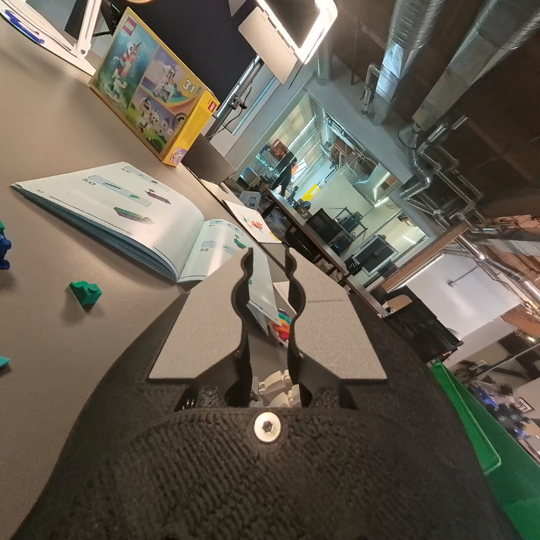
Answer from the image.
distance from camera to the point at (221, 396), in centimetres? 6 cm.
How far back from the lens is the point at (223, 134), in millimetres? 4674 mm.
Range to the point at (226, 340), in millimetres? 75 mm.
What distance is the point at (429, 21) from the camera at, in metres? 2.12 m.
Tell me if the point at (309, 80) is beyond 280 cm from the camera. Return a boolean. True
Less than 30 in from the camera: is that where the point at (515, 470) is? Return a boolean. True
